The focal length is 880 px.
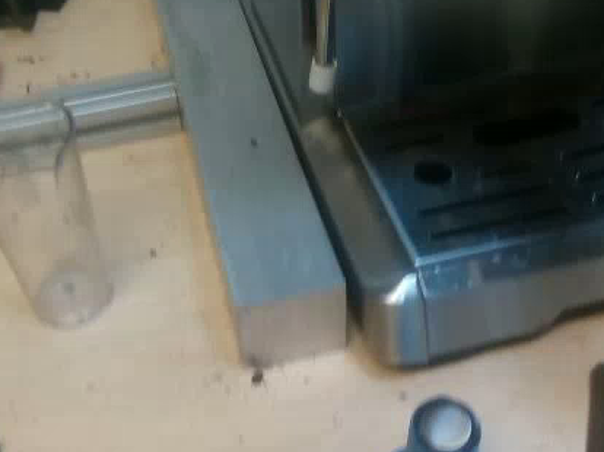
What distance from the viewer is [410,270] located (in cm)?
38.7

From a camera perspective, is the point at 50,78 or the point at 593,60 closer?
the point at 593,60

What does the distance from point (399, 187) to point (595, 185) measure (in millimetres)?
90

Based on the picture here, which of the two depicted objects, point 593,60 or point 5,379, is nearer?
point 5,379

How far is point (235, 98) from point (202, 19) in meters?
0.081

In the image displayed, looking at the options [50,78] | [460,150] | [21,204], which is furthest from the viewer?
[50,78]

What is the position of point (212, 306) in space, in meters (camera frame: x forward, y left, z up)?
(0.444, 0.045, -0.041)

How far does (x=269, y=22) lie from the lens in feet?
1.660

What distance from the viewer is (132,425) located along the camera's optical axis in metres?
0.396

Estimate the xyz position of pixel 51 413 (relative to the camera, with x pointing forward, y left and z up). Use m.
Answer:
(0.401, 0.114, -0.086)

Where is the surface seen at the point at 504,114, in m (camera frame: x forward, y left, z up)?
(0.459, -0.103, 0.057)

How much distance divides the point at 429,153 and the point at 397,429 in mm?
136

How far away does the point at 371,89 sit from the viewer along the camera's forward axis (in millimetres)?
461

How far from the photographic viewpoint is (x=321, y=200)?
1.434 ft

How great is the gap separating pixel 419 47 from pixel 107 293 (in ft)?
0.662

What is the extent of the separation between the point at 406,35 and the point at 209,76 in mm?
117

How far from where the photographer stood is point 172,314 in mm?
442

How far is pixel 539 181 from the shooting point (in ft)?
1.387

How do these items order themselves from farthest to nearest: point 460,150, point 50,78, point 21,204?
point 50,78 > point 460,150 > point 21,204

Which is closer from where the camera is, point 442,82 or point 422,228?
point 422,228

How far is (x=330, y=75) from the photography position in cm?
43.1

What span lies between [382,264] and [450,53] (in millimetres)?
133

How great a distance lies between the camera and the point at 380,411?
1.303ft
